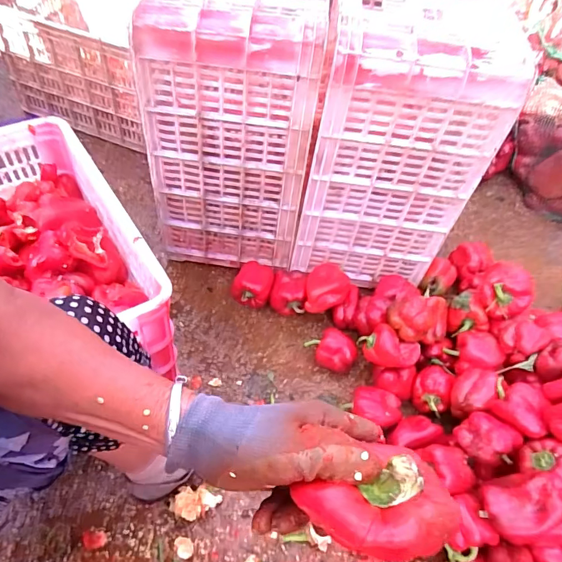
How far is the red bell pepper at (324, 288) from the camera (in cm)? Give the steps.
Edge pixels: (324, 263), (324, 312)
Real size ~ 10.5 cm
Size in pixels = 312 - 263 = 49 px
Focal length ~ 440 px
Depth = focal length * real size / size in pixels = 440 * 10.5 / 49 = 94.3 cm
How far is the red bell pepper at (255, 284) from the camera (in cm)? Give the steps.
Edge pixels: (260, 263), (245, 305)
Real size ~ 9.9 cm
Size in pixels = sqrt((260 - 245)**2 + (305 - 263)**2) = 45 px
Depth = focal length * real size / size in pixels = 440 * 9.9 / 45 = 96.8 cm
